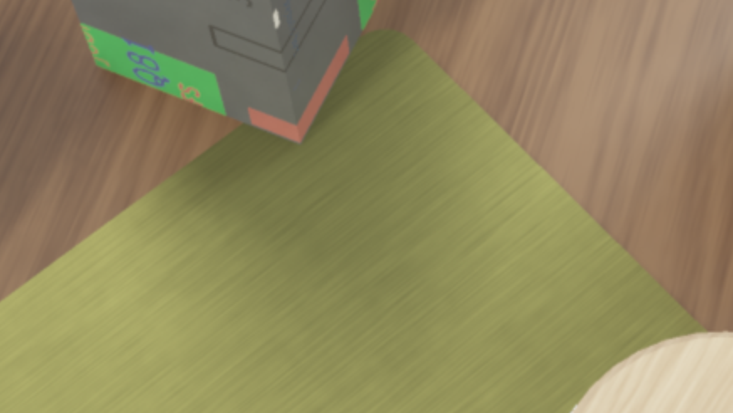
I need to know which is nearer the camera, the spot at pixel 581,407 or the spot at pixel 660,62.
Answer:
the spot at pixel 581,407
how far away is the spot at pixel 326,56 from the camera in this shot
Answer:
around 51.7 centimetres
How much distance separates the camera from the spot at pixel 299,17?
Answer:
around 48.2 centimetres
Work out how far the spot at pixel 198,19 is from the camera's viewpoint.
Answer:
around 48.3 centimetres
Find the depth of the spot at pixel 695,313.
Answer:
around 49.6 centimetres
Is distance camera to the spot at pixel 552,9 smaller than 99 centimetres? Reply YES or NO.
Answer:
YES
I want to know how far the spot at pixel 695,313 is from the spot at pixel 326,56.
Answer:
around 12.9 centimetres
